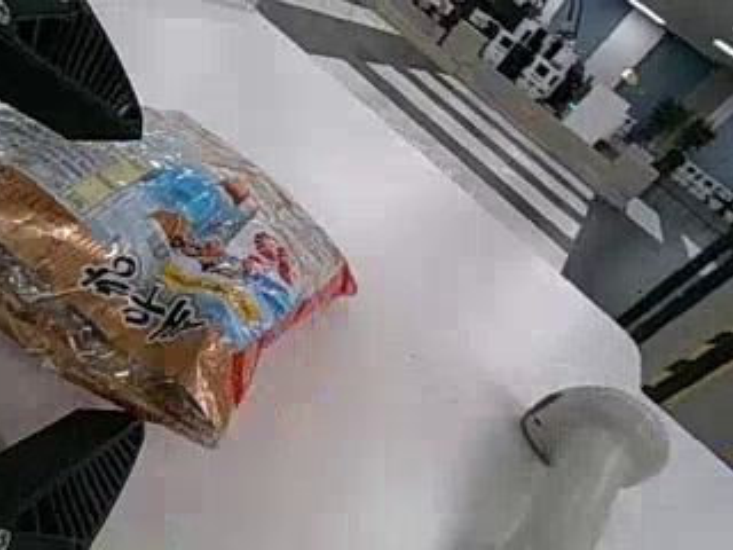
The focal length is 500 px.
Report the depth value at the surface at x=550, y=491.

About 0.26 metres

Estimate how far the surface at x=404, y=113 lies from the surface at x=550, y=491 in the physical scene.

About 3.73 metres

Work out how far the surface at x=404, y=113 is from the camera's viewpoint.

About 3.75 metres

